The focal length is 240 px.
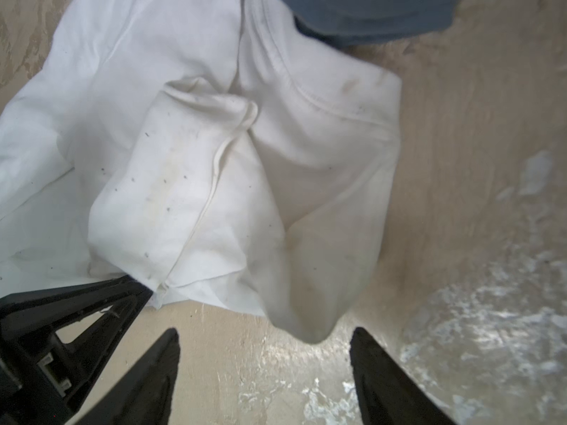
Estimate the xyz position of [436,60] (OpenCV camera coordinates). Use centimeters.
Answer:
(6.7, -6.3, 11.1)

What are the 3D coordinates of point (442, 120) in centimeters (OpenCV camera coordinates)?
(6.9, -3.8, 11.1)

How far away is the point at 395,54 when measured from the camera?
0.383 feet

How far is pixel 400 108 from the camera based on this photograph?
117 mm

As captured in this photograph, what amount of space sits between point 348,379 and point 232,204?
0.11 meters

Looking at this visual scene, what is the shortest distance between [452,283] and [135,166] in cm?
17.9

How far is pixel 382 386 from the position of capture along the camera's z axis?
0.245 ft

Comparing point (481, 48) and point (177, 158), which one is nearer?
point (481, 48)

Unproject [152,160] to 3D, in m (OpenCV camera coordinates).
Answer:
(-0.081, -0.030, 0.141)

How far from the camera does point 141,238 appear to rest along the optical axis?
15.8 centimetres

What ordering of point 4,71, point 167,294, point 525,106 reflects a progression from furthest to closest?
point 4,71, point 167,294, point 525,106

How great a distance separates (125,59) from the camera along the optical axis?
6.86 inches

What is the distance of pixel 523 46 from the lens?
100 mm

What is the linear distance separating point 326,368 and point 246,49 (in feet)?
0.59

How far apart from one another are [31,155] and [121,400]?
0.36 metres

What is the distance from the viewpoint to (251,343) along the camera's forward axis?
15.6cm

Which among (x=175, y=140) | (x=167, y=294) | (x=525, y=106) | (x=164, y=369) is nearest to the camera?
(x=164, y=369)

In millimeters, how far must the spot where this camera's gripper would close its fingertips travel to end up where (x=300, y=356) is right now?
60

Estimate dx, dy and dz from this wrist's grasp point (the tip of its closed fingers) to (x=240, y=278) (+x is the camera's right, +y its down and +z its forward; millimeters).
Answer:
(-16, -15, 38)

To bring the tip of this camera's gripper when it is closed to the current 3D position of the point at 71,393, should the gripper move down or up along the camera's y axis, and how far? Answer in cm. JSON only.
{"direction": "down", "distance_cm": 4.8}

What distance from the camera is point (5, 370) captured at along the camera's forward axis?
97 mm

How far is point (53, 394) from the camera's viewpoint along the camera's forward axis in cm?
12.0

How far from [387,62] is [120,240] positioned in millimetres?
191

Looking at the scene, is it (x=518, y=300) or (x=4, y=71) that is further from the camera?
(x=4, y=71)

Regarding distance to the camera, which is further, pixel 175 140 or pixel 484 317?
pixel 175 140

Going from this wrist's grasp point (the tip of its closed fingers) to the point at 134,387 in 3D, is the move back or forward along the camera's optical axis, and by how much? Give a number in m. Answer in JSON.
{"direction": "back", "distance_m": 0.032}

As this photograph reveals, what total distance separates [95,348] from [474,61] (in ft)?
0.84
